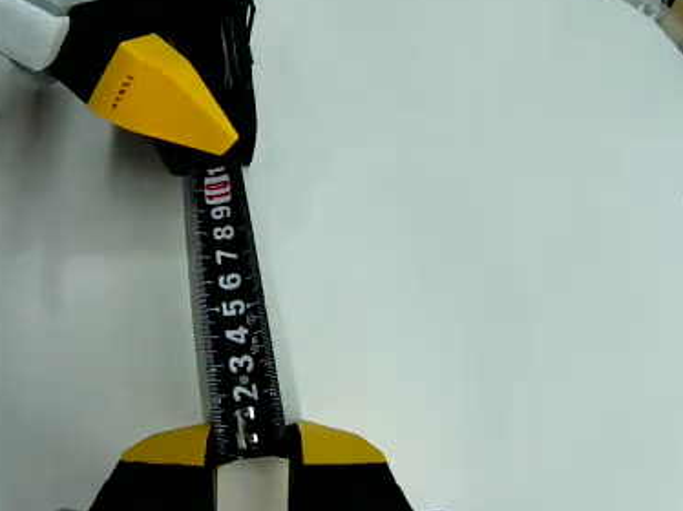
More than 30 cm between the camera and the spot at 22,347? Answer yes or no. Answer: no
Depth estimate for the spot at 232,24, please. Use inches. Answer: 4.8 in
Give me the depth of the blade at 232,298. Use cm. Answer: 11.8 cm
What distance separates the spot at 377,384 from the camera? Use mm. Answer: 139 mm
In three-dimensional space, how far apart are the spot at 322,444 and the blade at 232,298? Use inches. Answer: 2.1 in
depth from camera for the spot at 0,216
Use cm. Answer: 13.2 cm
